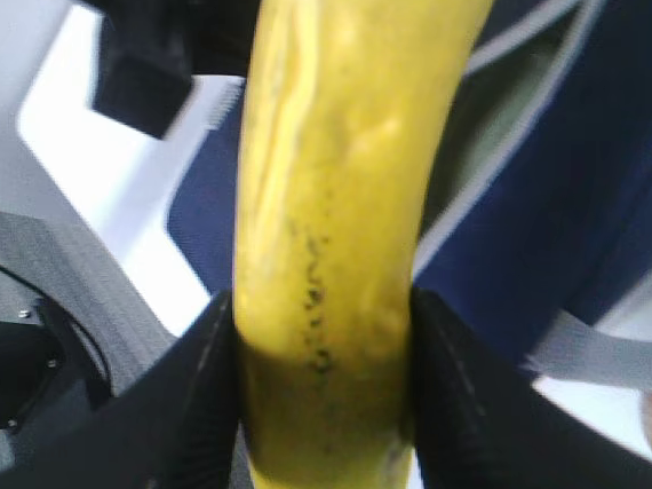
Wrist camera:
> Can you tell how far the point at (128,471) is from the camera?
approximately 6 centimetres
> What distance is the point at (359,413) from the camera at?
approximately 10 centimetres
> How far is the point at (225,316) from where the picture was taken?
approximately 10 centimetres
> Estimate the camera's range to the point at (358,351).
approximately 9 centimetres
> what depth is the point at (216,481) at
approximately 9 centimetres
